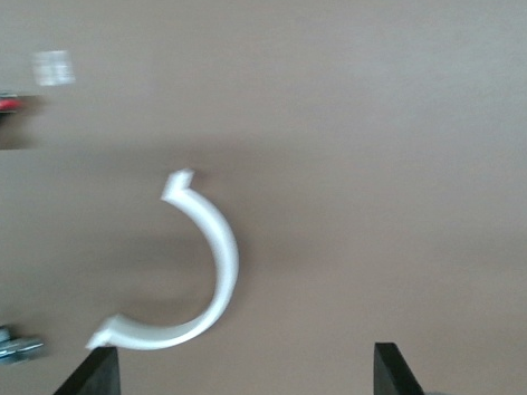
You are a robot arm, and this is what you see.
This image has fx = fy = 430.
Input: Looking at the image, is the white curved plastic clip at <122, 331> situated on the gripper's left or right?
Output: Left.
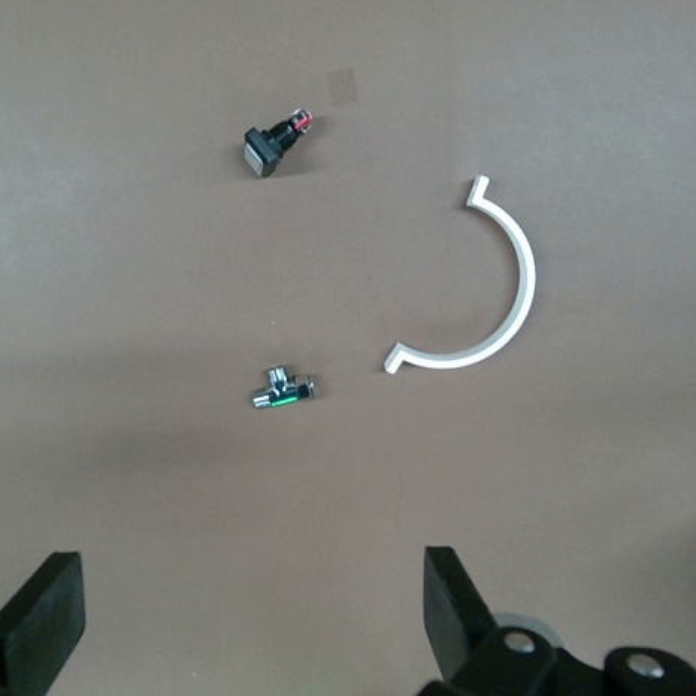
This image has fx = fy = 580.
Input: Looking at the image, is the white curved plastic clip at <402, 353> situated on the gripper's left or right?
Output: Right.
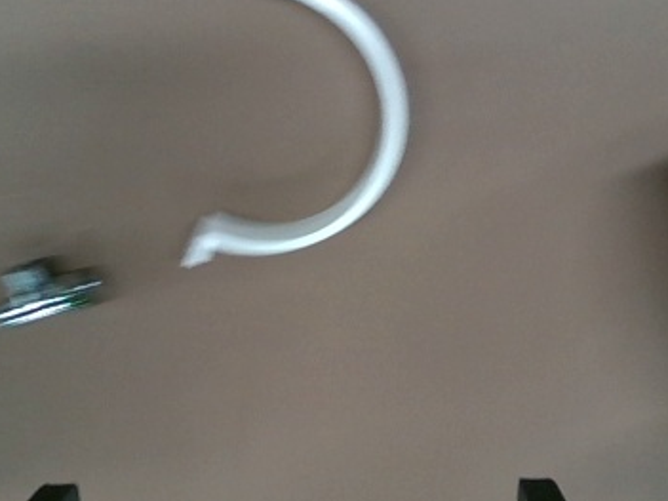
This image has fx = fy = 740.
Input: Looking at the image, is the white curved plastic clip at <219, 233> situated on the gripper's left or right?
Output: Left.
